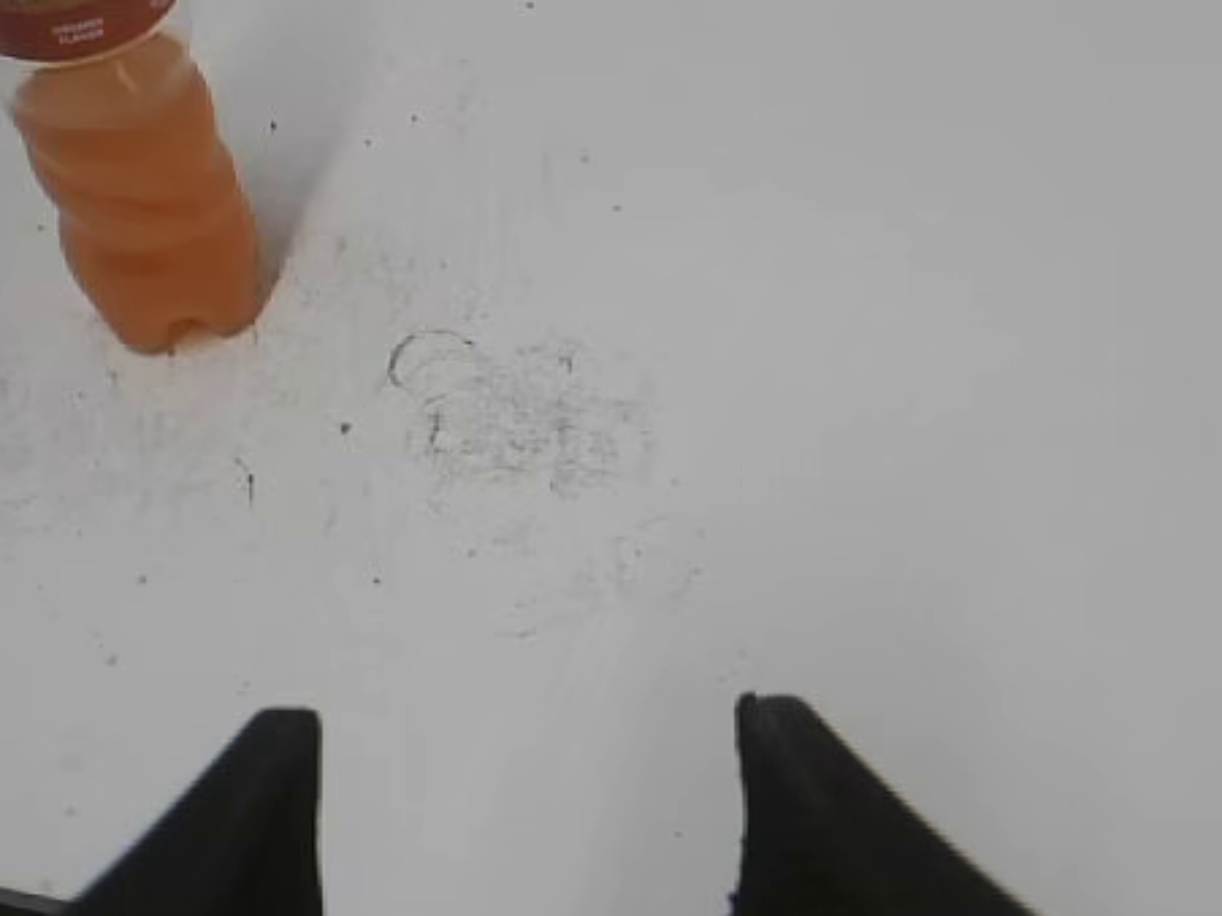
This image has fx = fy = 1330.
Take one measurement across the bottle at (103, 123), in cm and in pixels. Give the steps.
Real span ≈ 4.8 cm
Edge pixels: (32, 154), (201, 81)
Apparent span = √((201 - 32)² + (154 - 81)²) = 184 px
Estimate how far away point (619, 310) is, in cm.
44.2
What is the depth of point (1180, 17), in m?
0.508
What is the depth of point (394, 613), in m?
0.378
